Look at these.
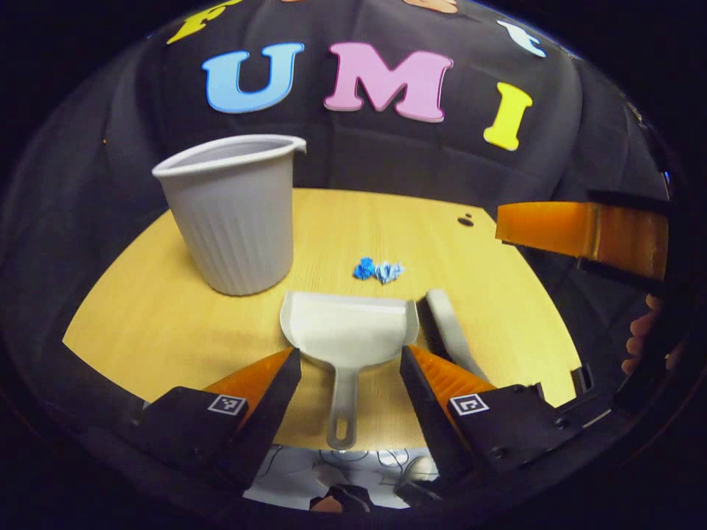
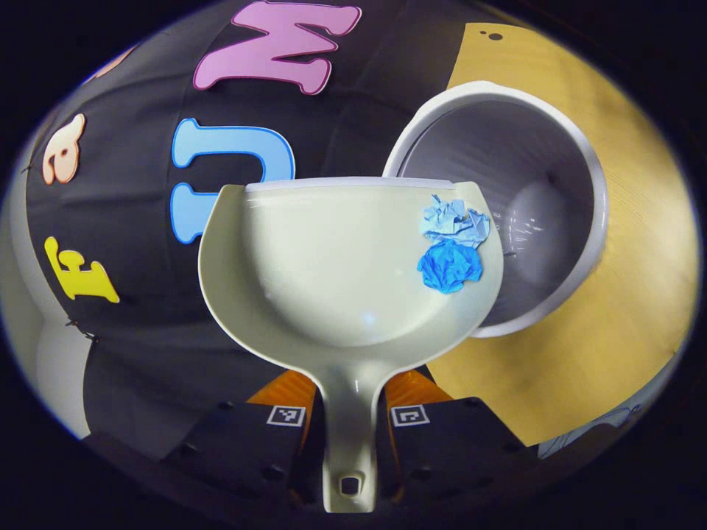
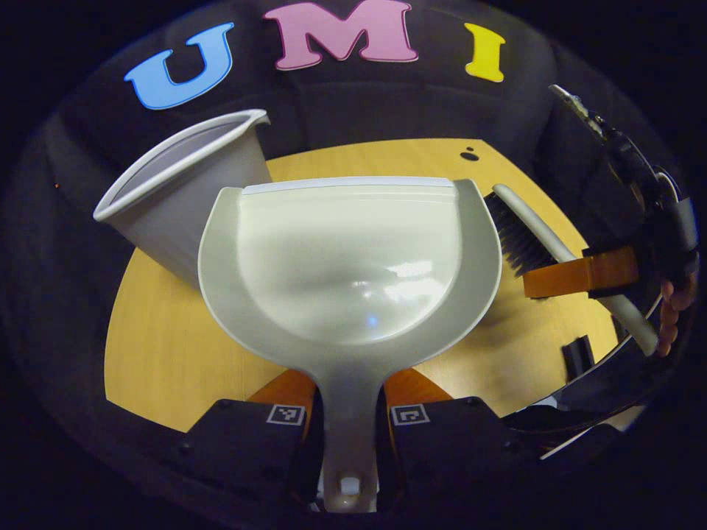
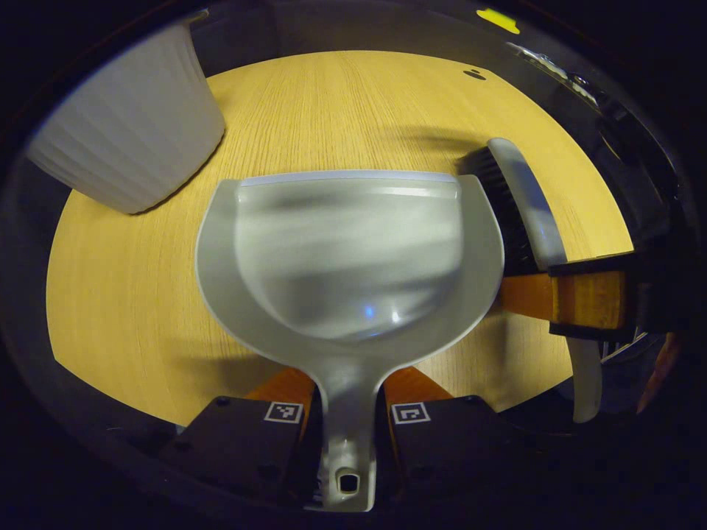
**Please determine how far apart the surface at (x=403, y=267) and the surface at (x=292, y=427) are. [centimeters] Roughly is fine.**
approximately 14 centimeters

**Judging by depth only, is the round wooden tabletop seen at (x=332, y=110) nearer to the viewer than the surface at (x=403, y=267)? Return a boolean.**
false

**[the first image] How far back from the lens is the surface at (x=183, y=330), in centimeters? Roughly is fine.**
approximately 27 centimeters

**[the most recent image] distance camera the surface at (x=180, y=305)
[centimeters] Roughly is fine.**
approximately 16 centimeters

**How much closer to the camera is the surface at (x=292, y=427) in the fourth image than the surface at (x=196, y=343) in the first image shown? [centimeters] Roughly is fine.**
20 centimeters

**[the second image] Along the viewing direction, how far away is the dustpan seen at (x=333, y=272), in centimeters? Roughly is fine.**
approximately 18 centimeters

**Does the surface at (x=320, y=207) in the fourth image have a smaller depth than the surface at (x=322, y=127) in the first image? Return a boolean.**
true

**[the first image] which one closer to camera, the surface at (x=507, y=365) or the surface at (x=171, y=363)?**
the surface at (x=171, y=363)

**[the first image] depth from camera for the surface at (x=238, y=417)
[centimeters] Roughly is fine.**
approximately 6 centimeters

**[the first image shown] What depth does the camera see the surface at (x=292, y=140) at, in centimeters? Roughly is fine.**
approximately 26 centimeters

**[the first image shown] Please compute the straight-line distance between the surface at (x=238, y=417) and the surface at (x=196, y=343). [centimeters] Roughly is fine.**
approximately 28 centimeters

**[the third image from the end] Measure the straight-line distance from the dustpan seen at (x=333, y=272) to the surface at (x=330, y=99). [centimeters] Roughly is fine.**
approximately 49 centimeters

